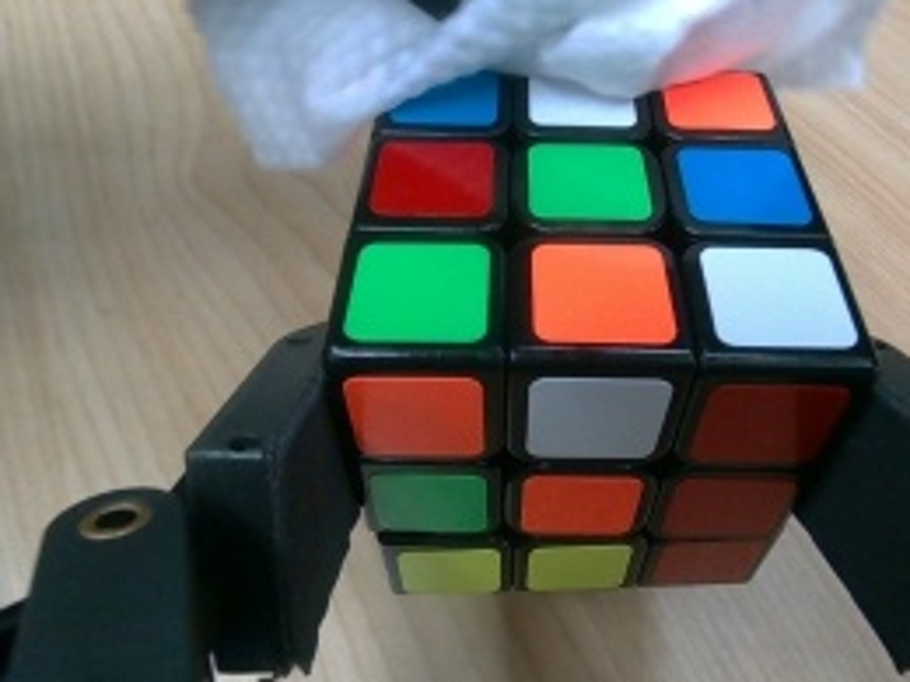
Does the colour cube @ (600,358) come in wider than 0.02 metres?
Yes
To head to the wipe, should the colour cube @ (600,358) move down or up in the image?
Up
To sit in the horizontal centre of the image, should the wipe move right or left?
Left
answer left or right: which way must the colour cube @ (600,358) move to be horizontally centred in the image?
Left
